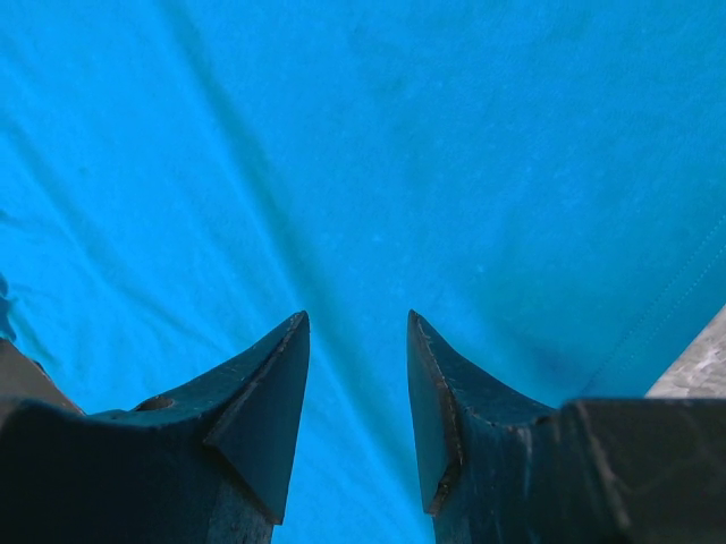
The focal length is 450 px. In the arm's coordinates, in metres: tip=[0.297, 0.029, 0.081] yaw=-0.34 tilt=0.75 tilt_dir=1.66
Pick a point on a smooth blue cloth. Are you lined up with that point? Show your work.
Smooth blue cloth: at (503, 169)
Spot straight below the gripper: (415, 279)
Offset right in the image ~ 0.038 m
Offset up in the image ~ 0.051 m
Image right, in the arm's axes = (cos(yaw), sin(yaw)) = (cos(-0.34), sin(-0.34)) = (0.943, -0.333)
Image up, in the arm's axes = (-sin(yaw), cos(yaw)) = (0.333, 0.943)
Move = offset right * image right + offset up * image up = 0.038 * (0.943, -0.333) + 0.051 * (0.333, 0.943) = (0.053, 0.035) m
Goal = tip + move = (0.297, 0.029) + (0.053, 0.035) = (0.350, 0.064) m
Distance to move = sqrt(0.053**2 + 0.035**2) = 0.064 m
Lined up (within 0.02 m)? 0.064 >= 0.02, so no
